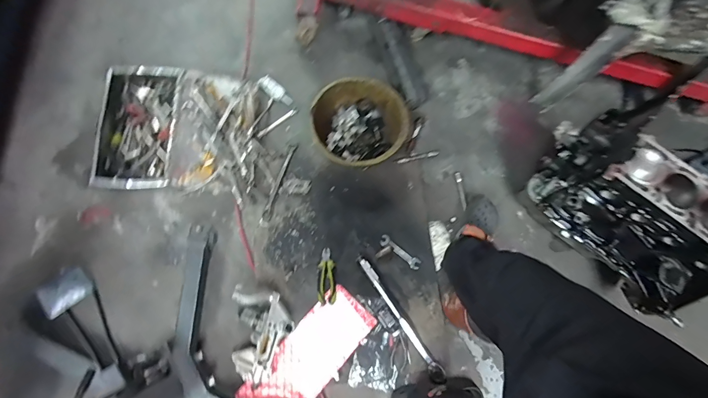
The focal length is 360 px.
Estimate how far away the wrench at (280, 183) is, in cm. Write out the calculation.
Edge pixels: (294, 144), (263, 222)
Actual size parallel to the image plane ~ 29.2 cm
Size in the image = sqrt((294 - 263)**2 + (222 - 144)**2) = 84 px
Depth = focal length * actual size / size in the image = 360 * 29.2 / 84 = 125.1 cm
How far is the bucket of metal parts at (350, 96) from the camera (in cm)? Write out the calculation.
Edge pixels: (311, 122), (412, 122)
Actual size parallel to the image plane ~ 34.7 cm
Size in the image = 412 - 311 = 101 px
Depth = focal length * actual size / size in the image = 360 * 34.7 / 101 = 123.7 cm
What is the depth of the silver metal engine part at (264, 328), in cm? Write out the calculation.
Edge pixels: (259, 291), (258, 385)
Actual size parallel to the image plane ~ 28.5 cm
Size in the image = sqrt((259 - 258)**2 + (385 - 291)**2) = 94 px
Depth = focal length * actual size / size in the image = 360 * 28.5 / 94 = 109.1 cm
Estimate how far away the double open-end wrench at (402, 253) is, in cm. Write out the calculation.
Edge pixels: (377, 252), (420, 266)
Actual size parallel to the image plane ~ 15.3 cm
Size in the image = sqrt((420 - 377)**2 + (266 - 252)**2) = 45 px
Depth = focal length * actual size / size in the image = 360 * 15.3 / 45 = 122.4 cm
